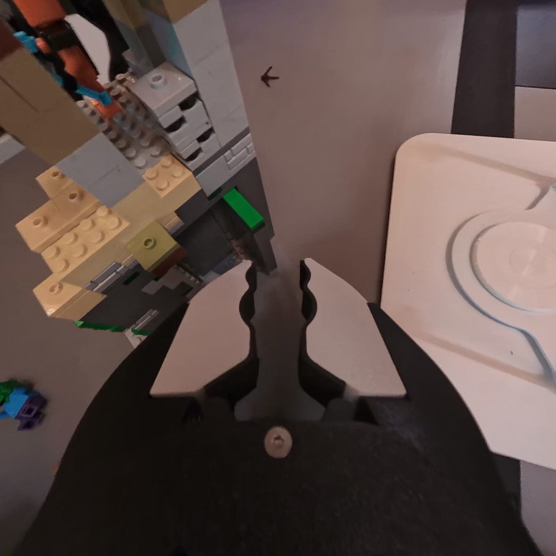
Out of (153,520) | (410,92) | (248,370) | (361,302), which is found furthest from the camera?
(410,92)

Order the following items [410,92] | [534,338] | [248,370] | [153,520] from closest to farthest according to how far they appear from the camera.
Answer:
[153,520], [248,370], [534,338], [410,92]

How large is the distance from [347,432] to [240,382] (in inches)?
1.30

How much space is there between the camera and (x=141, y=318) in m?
0.130

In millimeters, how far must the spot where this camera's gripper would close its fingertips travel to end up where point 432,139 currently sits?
179

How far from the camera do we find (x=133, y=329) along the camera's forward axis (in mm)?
134

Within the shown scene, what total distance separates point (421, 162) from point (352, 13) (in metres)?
0.226

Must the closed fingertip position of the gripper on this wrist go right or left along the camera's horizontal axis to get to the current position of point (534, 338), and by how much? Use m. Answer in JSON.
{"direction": "right", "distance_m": 0.155}

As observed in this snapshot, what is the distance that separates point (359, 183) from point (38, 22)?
0.191 metres

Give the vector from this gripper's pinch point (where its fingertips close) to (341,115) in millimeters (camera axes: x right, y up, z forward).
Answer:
(61, 147, 79)

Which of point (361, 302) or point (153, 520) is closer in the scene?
point (153, 520)

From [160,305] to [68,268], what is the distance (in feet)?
0.182

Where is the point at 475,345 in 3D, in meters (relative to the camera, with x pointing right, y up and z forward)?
(0.124, -0.043, 0.146)

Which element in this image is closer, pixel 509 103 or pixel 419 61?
pixel 509 103

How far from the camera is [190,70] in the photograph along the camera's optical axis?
67 mm

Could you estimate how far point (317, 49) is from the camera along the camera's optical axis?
0.842ft

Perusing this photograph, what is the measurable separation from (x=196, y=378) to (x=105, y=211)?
0.221ft

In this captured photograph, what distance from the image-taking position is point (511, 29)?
0.763 ft

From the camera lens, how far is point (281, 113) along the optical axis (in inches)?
9.17

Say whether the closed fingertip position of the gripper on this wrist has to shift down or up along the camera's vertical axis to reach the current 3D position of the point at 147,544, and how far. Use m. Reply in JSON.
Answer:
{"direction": "down", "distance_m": 0.051}

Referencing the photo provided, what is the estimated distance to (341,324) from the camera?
0.084 metres

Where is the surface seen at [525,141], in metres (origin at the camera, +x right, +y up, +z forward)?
(0.199, 0.110, 0.187)

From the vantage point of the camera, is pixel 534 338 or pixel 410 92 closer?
pixel 534 338

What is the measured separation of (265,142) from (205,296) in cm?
18.8

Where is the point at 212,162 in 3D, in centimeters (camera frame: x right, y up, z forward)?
(-2.6, 4.6, 9.3)

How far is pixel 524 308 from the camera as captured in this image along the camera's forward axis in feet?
0.470

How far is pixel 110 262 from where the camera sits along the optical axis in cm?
9.0
